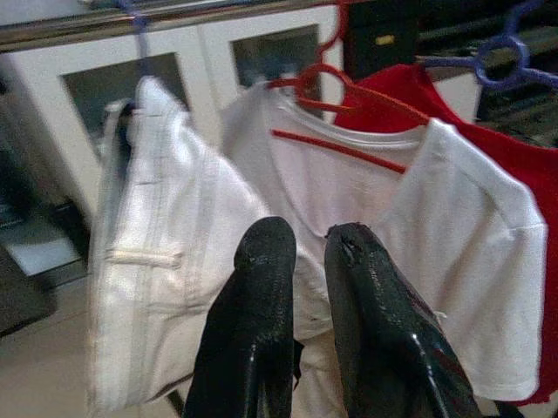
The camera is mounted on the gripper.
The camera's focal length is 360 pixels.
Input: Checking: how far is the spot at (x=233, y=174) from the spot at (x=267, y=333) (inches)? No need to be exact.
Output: 8 inches
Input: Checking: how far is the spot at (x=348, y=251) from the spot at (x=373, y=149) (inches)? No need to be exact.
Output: 10 inches
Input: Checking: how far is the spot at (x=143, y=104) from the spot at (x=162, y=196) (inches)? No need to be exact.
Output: 3 inches
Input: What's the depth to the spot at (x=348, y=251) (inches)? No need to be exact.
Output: 3 inches
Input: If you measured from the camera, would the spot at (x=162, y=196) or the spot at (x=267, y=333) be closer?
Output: The spot at (x=267, y=333)
